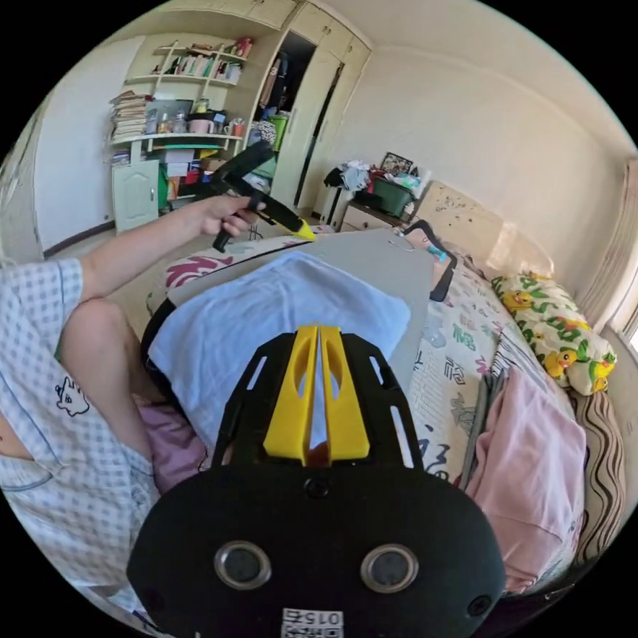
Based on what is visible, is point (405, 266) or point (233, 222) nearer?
point (233, 222)

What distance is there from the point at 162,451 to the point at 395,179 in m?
2.584

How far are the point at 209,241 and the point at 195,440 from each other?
1687 millimetres

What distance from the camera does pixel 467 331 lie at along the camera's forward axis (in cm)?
60.6

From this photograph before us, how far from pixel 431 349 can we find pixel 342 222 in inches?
81.34

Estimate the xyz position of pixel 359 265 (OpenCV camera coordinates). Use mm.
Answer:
(138, -183, 681)

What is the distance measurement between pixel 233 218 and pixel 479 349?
2.488 ft

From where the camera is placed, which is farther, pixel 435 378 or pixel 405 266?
pixel 405 266

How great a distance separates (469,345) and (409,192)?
1974mm

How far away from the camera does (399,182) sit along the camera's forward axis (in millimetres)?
1777

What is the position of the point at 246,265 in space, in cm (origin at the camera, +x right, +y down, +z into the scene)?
(-16.7, -12.5, 45.1)

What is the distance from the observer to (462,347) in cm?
51.6

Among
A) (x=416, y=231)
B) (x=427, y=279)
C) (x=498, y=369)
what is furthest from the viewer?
(x=416, y=231)

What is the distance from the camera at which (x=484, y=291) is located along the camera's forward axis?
120.3 cm

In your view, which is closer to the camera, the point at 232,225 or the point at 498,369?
the point at 232,225

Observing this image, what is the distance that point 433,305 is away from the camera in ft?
2.154

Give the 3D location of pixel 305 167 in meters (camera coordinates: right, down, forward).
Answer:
(-0.175, -1.985, 2.286)

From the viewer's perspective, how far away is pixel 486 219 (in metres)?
1.624

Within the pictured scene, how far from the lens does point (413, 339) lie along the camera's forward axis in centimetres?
44.8

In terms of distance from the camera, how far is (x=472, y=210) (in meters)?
1.689

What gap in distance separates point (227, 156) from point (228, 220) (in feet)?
7.210

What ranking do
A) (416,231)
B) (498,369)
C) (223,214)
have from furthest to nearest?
(416,231), (498,369), (223,214)

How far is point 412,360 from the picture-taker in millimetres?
394
